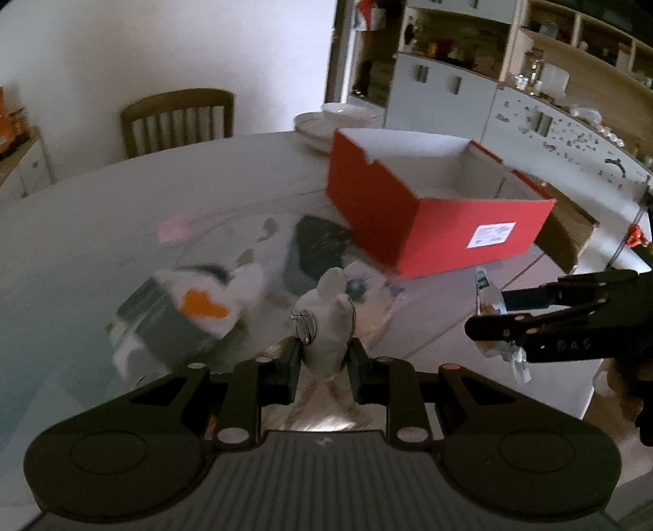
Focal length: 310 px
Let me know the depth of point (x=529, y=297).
21.4 centimeters.
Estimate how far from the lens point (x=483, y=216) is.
32.0 centimeters.
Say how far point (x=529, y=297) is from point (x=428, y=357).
11.9 centimeters.
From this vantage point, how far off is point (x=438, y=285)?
36.4 centimeters.
